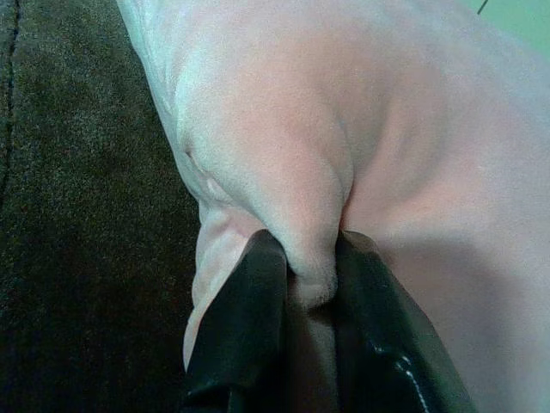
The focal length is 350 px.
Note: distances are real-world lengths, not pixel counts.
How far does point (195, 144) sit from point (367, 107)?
0.156ft

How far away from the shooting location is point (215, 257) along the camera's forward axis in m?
0.102

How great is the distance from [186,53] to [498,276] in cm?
11.3

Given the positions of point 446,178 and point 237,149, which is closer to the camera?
point 237,149

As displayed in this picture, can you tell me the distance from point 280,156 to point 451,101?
0.242 feet

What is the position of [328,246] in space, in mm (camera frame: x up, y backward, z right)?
(-9, -77, 11)

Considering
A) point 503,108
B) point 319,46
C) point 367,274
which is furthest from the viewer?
point 503,108

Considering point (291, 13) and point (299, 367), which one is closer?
point (299, 367)

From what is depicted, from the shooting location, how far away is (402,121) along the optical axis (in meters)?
0.104

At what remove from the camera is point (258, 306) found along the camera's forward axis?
65 mm

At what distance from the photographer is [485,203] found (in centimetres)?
10.7

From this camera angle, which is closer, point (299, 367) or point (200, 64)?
point (299, 367)

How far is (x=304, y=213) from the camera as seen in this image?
75 mm

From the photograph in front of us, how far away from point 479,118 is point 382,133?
0.155ft

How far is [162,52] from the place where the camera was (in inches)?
4.95

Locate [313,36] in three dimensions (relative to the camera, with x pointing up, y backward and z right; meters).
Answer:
(0.046, -0.094, 0.009)

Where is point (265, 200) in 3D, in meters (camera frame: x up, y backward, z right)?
(0.001, -0.079, -0.003)

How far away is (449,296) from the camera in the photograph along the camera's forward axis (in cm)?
9.6

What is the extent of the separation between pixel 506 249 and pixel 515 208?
0.049ft

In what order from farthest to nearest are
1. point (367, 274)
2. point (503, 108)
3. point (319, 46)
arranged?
point (503, 108), point (319, 46), point (367, 274)

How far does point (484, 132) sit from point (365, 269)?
0.080 m

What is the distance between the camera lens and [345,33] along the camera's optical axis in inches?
3.91

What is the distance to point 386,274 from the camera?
0.072m
